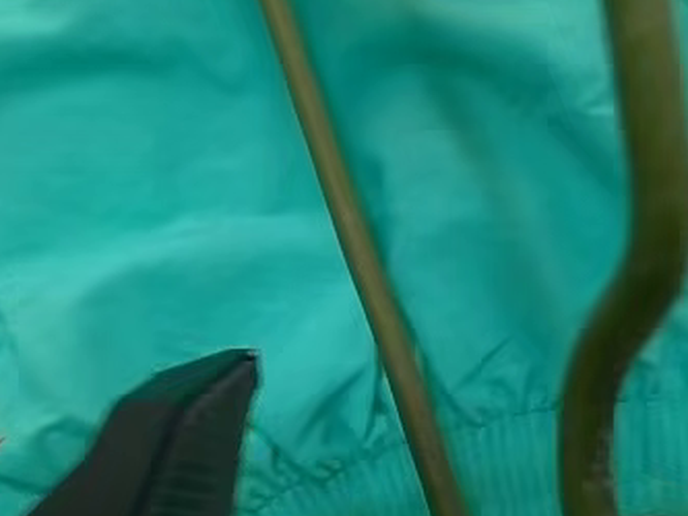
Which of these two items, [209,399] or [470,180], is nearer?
[209,399]

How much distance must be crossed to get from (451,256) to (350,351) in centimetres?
2.9

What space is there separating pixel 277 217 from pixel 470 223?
0.131 ft

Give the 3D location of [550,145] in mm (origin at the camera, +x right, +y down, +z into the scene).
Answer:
(44, -24, 171)

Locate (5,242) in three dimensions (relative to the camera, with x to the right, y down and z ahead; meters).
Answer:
(-0.069, -0.003, 0.172)

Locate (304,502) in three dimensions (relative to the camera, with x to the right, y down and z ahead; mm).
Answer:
(-7, 45, 148)

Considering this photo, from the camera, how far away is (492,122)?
176 mm

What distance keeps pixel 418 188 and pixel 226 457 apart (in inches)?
3.74

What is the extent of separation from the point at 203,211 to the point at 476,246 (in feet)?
0.188

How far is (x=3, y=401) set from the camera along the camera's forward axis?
152 mm

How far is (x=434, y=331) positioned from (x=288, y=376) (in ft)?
0.100

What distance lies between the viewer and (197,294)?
161 mm

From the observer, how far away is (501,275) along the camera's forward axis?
16.3 cm

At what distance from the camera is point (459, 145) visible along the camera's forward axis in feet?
0.576

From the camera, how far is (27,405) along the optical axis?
15.1 centimetres

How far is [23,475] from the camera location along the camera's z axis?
14.6 centimetres

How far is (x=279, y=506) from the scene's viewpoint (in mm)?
147

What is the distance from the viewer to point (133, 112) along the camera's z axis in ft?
0.613

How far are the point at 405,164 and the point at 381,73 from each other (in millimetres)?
24

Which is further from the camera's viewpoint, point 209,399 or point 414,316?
point 414,316

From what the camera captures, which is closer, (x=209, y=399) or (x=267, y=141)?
(x=209, y=399)
